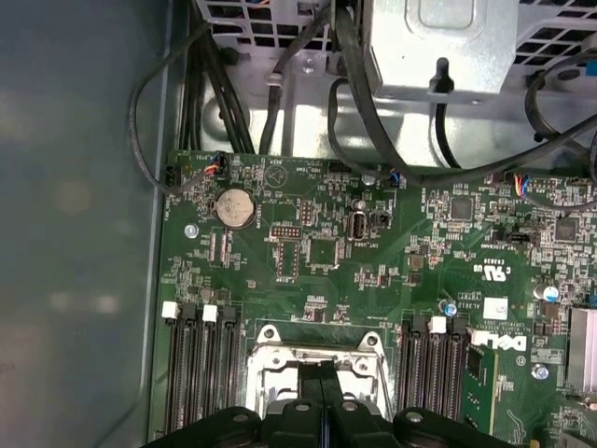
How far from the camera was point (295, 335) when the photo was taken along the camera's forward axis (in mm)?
201

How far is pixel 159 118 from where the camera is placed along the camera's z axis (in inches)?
7.61

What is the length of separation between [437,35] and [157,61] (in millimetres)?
135

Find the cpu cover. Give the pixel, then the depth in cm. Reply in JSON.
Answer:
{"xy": [269, 356], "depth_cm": 19.5}

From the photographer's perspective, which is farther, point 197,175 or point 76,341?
point 197,175

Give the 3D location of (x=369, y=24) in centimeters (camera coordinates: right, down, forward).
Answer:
(2.4, -6.8, 12.2)

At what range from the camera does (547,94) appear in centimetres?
21.7

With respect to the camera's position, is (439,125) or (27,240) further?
(439,125)

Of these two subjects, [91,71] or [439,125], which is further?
[439,125]

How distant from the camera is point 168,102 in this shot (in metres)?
0.20

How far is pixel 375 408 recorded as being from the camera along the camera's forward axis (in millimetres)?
111

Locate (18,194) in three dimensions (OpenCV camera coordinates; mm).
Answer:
(-77, -9, 101)

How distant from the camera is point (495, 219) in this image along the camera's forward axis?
201 millimetres

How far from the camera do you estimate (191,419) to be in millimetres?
198

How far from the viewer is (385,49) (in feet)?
0.40

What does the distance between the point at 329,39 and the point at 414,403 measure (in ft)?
0.65

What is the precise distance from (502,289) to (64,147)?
0.21 m

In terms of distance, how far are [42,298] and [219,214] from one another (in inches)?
3.77
